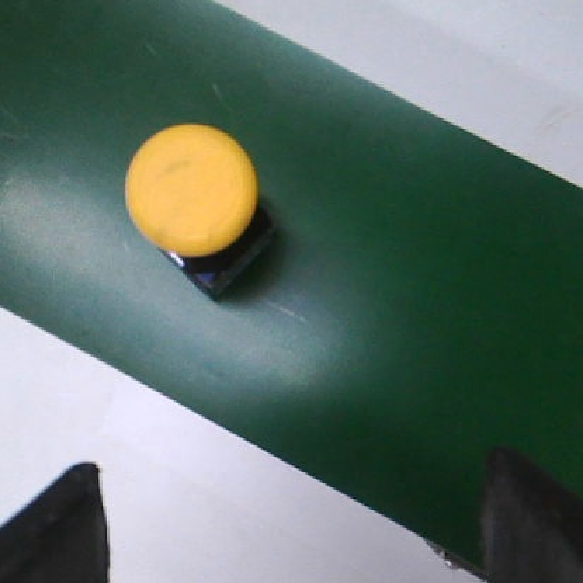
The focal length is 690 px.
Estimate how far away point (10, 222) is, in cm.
27.3
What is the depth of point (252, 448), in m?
0.33
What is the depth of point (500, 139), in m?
0.34
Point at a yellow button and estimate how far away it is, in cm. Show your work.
Location: (191, 186)
Edge pixels: (145, 142), (238, 236)
Span in the image = √((238 - 145)² + (236 - 142)²) = 132 px
True span ≈ 3.7 cm
Depth = focal length · true span / span in the image = 690 · 3.7 / 132 = 19.3 cm
